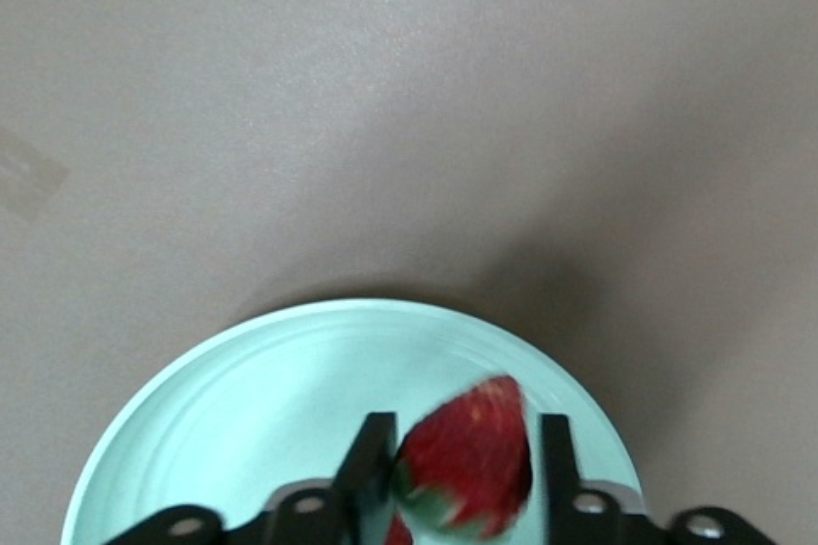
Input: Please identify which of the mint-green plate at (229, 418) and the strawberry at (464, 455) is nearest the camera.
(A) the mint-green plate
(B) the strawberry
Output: B
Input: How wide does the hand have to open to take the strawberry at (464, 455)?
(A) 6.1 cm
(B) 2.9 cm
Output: B
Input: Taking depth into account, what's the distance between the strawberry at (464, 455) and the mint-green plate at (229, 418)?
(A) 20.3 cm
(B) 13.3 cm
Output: B
